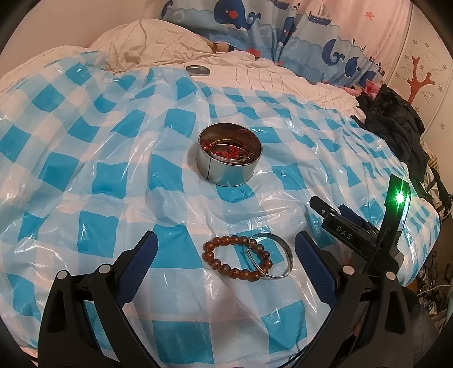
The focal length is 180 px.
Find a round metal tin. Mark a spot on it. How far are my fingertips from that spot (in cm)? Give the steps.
Where the fingertips would meet: pixel (224, 229), depth ≈ 13.1 cm
Round metal tin: pixel (226, 170), depth ≈ 24.1 cm
Forward = object depth - fingertip depth = 24.1 - 13.1 = 11.0 cm
Right of the fingertips ≈ 0.3 cm
Down from the fingertips ≈ -5.4 cm
Straight-line distance = sqrt(forward^2 + right^2 + down^2) = sqrt(11.0^2 + 0.3^2 + (-5.4)^2) = 12.3 cm
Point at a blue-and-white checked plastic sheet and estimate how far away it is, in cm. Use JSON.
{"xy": [113, 175], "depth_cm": 21.8}
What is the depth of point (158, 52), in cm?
58.8
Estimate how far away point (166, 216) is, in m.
0.195
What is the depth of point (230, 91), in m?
0.508
